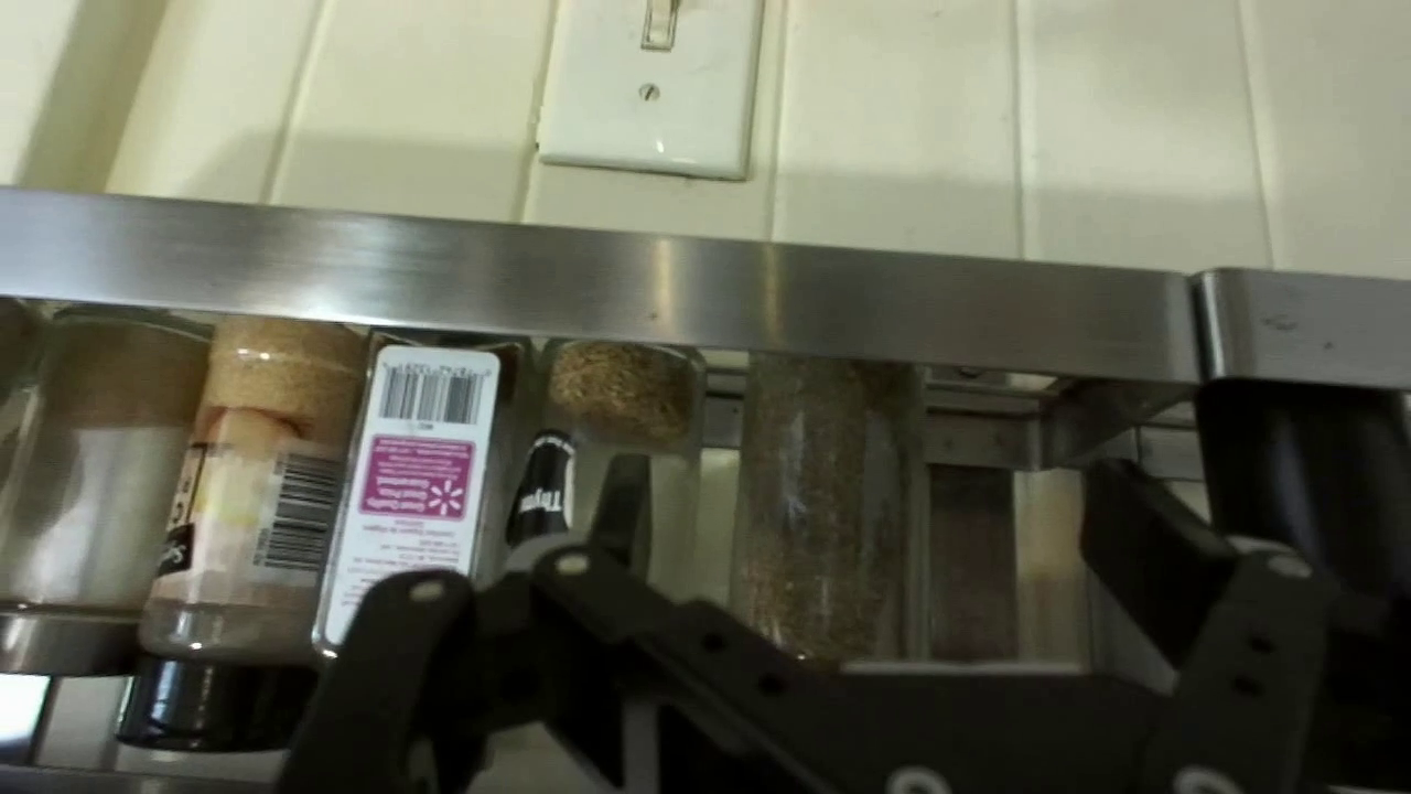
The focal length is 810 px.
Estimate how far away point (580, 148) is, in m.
0.268
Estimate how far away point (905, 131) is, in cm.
27.5
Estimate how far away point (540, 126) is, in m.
0.273
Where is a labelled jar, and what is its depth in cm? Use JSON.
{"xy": [233, 602], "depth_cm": 18.5}
